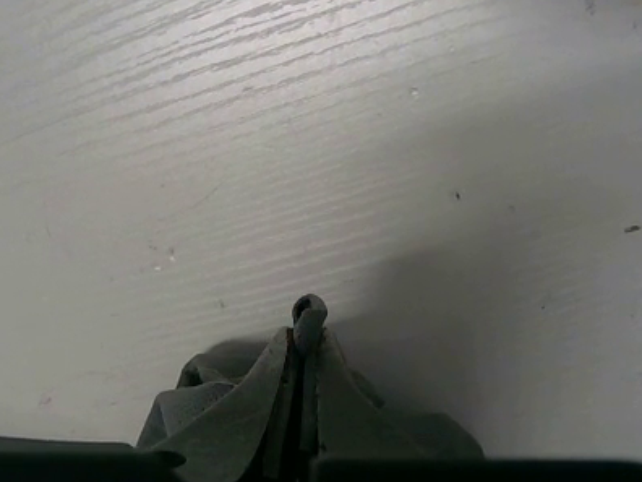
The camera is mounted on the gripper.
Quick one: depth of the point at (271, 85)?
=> Close to 18.7 cm.
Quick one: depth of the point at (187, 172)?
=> Close to 19.7 cm.
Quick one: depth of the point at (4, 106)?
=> Close to 19.9 cm.
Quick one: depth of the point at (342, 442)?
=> Close to 8.1 cm.
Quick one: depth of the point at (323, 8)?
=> Close to 18.0 cm.
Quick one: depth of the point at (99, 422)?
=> Close to 22.4 cm.
